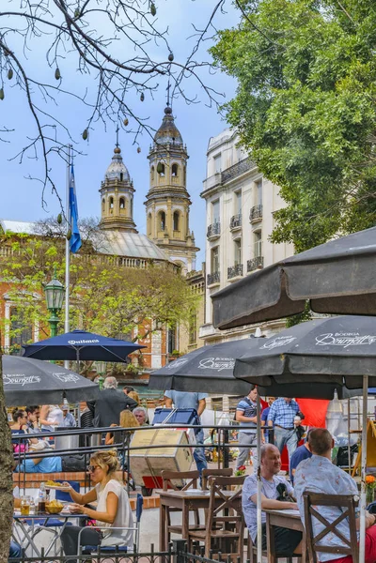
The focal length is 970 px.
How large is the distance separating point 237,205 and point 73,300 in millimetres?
10365

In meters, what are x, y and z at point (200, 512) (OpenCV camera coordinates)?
(0.18, 3.30, 13.75)

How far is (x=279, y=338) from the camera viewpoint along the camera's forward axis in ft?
27.0

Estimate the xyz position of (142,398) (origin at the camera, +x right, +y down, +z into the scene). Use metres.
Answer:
(-3.12, 8.01, 66.12)

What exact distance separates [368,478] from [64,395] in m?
3.66

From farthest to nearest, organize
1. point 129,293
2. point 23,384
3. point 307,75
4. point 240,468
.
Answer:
point 129,293 > point 307,75 > point 240,468 > point 23,384

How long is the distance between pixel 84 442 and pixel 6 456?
1218 cm

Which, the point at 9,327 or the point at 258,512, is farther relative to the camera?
the point at 9,327

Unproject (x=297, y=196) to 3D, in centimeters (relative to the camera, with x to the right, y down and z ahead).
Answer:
(263, -204, 2320)

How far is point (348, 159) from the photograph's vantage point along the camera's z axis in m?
21.2

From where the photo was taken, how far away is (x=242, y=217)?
52.1 meters

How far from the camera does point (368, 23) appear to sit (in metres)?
20.8

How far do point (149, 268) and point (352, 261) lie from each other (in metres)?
54.1

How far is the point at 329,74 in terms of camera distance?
21.9 m

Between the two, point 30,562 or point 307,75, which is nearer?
point 30,562

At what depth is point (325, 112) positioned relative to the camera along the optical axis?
2116 cm

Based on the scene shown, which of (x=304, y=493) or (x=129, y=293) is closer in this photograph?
(x=304, y=493)

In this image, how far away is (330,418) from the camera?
57.1 ft

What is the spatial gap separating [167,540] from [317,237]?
50.5 feet

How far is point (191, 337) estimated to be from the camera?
2702 inches

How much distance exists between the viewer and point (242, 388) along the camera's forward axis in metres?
11.2

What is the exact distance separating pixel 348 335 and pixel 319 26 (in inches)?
627

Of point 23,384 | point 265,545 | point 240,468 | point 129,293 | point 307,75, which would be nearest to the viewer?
point 265,545
